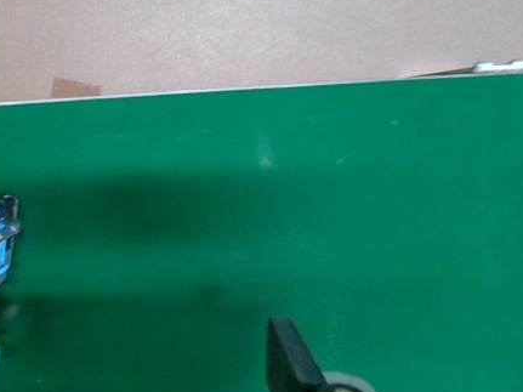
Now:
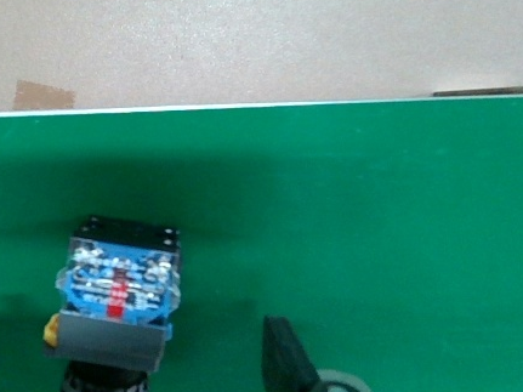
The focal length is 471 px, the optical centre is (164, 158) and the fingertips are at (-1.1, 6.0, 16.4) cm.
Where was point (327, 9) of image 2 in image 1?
[307, 12]
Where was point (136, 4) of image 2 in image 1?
[150, 13]
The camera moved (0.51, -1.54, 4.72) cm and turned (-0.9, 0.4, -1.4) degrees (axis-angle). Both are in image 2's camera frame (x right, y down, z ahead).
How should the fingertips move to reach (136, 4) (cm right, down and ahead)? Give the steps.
In image 1: (150, 13)
Lens distortion: small
Without the rotation = (150, 13) rotated by (0.9, -0.4, 1.4) degrees = (150, 4)
Parallax in x = 150 - 136 = 14 px
Pixels from centre = 150 - 164 = -14 px
Depth = (focal length * move right - pixels from centre * move ahead) / parallax = (471 * 0.51 - (-14) * 4.72) / 14 = (240.21 - (-66.08)) / 14 = 306.29 / 14 = 21.9 cm
Right of the camera = (x - centre x) * depth / focal length = (136 - 164) * 21.9 / 471 = -1.3 cm
Down from the camera = (y - centre y) * depth / focal length = (4 - 158) * 21.9 / 471 = -7.2 cm
From the fingertips = (right, down, depth) - fingertips = (-1.3, -7.2, 21.9) - (-1.1, 6.0, 16.4) = (-0.2, -13.2, 5.5) cm
Between the fingers? no
